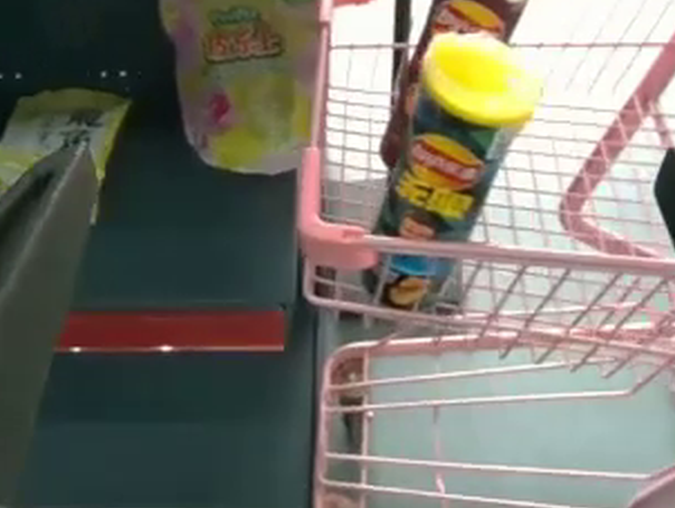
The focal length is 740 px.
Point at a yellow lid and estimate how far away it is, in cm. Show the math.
Pixel: (481, 83)
Endpoints: (428, 54), (534, 107)
Span in pixels = √((534 - 428)² + (107 - 54)²) = 119 px
Physical span ≈ 6.5 cm
Depth = focal length · physical span / span in pixels = 740 · 6.5 / 119 = 40.4 cm
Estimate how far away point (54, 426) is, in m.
1.000
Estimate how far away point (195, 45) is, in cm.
72.5
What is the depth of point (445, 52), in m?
0.414
